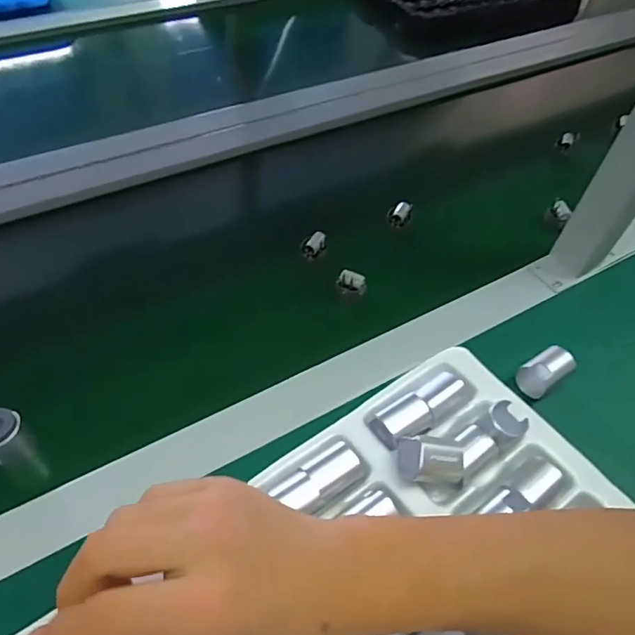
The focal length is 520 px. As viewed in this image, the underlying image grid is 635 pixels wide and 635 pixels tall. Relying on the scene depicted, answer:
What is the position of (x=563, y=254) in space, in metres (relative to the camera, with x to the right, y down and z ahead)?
(0.235, -0.059, 0.507)

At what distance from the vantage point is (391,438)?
0.369 m

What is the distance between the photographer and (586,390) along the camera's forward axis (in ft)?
1.700

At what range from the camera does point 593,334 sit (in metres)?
0.536

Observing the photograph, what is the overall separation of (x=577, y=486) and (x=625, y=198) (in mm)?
246

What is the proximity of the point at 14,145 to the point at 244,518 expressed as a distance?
2.440 feet

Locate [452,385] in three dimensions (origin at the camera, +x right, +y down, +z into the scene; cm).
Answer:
(10.0, 5.1, 39.3)

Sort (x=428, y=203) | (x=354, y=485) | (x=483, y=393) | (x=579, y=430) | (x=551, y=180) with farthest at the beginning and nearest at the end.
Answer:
(x=428, y=203) > (x=551, y=180) > (x=579, y=430) > (x=483, y=393) > (x=354, y=485)

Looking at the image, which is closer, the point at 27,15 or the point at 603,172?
the point at 603,172

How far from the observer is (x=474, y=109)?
5.497ft

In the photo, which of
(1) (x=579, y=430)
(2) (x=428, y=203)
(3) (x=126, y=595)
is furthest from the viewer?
(2) (x=428, y=203)

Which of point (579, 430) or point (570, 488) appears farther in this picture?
point (579, 430)

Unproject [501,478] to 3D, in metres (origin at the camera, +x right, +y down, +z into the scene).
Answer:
(0.127, 0.112, 0.362)

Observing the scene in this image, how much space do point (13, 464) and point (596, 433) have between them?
1.642 ft

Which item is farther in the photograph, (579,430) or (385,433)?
(579,430)

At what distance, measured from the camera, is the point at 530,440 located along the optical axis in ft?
1.256

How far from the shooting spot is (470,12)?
2.836 ft

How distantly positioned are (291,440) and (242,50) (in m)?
0.798

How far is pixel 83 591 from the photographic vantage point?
211 millimetres

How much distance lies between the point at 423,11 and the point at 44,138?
0.627 metres

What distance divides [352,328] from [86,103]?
570mm

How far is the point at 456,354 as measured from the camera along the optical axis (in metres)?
0.428

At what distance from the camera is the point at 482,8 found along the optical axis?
869mm
